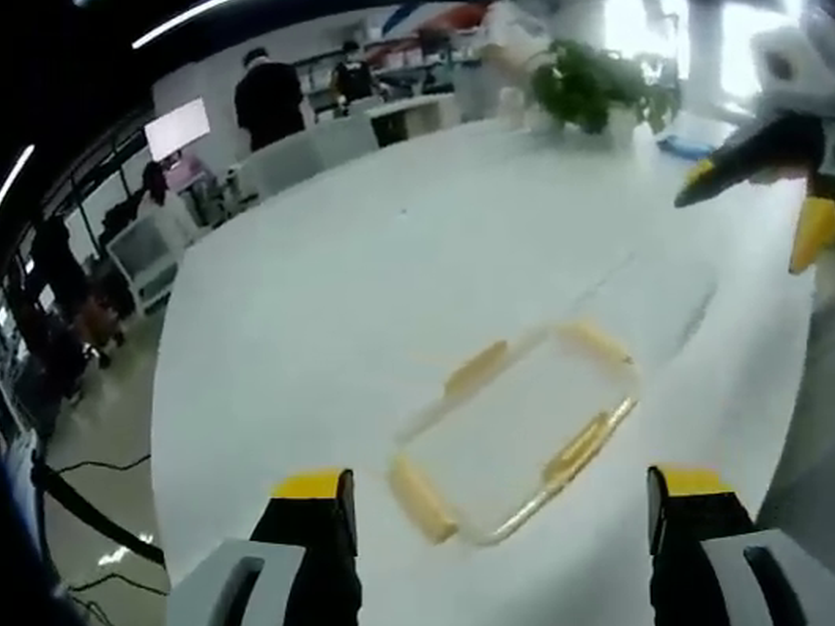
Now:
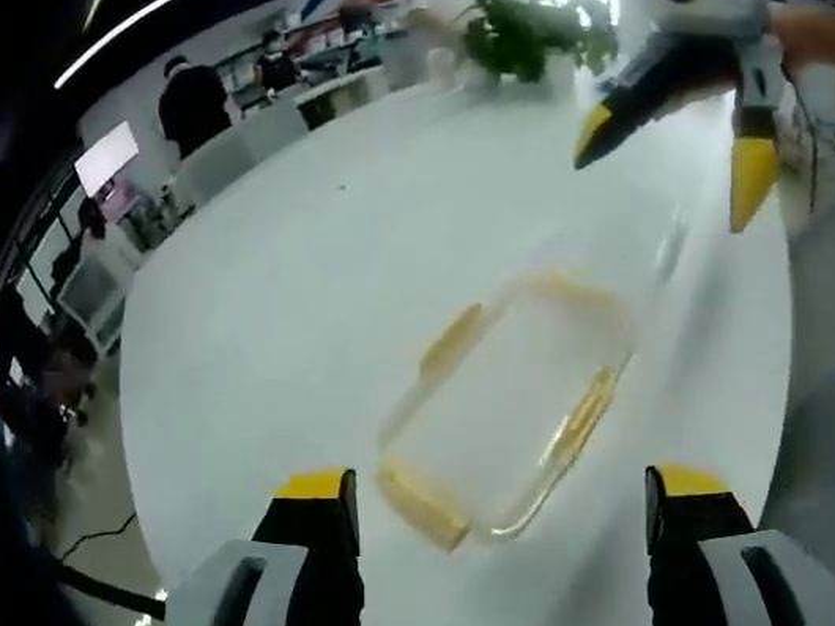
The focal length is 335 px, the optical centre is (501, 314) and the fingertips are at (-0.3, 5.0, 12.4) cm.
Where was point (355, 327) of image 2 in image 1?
[393, 341]
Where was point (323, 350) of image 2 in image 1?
[360, 356]
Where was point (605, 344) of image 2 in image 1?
[612, 392]
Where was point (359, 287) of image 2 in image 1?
[404, 307]
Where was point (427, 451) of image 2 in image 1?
[436, 456]
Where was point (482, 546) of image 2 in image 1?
[467, 544]
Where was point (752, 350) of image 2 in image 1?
[752, 418]
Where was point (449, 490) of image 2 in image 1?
[446, 492]
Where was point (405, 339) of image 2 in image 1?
[436, 357]
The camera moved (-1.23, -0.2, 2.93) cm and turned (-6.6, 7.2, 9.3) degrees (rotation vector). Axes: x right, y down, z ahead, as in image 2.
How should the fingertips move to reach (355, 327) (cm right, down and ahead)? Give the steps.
Same point in image 1: (393, 341)
Lens distortion: small
With the camera's turn undone = (393, 341) rotated by (6.6, -7.2, -9.3) degrees = (348, 324)
Disparity in x = 348 − 355 = -7 px, too small to triangulate
Depth by eye ≈ 26.3 cm
Right of the camera ≈ -12.3 cm
Down from the camera ≈ 1.1 cm
From the fingertips = (right, down, depth) − fingertips = (-12.3, 1.1, 26.3) − (-0.3, 5.0, 12.4) = (-12.0, -3.9, 13.9) cm
If I closed now, would that point be between the fingertips? no
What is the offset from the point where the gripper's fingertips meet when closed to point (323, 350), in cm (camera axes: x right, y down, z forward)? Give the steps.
Same point in image 1: (360, 356)
Lens distortion: too large to triangulate
Depth by eye ≈ 25.0 cm
Right of the camera ≈ -14.8 cm
Down from the camera ≈ 3.0 cm
From the fingertips = (right, down, depth) − fingertips = (-14.8, 3.0, 25.0) − (-0.3, 5.0, 12.4) = (-14.5, -2.0, 12.6) cm
If I closed now, would that point be between the fingertips? no
